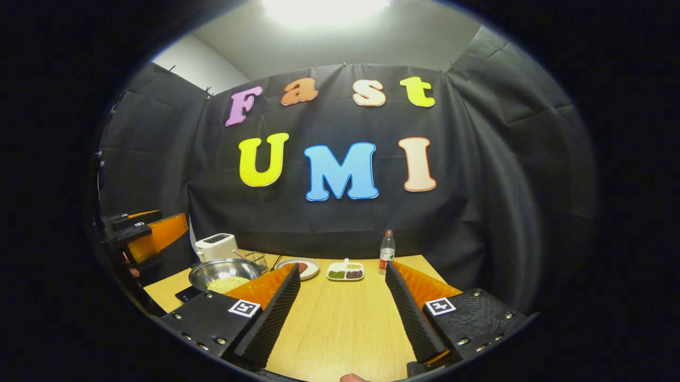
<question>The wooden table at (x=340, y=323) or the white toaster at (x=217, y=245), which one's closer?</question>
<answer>The wooden table</answer>
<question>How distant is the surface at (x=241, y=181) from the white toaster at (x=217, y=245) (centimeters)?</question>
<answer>45.6 centimeters</answer>
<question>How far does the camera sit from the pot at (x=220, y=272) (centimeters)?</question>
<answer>47.2 centimeters</answer>
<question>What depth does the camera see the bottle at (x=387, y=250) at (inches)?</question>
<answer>25.4 inches</answer>
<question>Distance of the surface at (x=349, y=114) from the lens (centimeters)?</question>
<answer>83.1 centimeters</answer>
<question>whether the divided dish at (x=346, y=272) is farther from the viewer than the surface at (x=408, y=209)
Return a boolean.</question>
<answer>False</answer>
